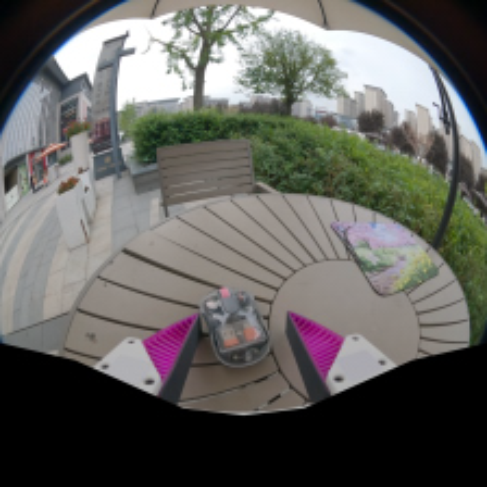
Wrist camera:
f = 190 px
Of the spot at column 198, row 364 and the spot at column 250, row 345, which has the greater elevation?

spot at column 250, row 345

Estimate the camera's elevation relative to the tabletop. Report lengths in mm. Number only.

199

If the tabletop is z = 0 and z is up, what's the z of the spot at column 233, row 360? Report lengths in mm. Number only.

17

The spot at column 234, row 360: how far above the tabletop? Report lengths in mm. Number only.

17

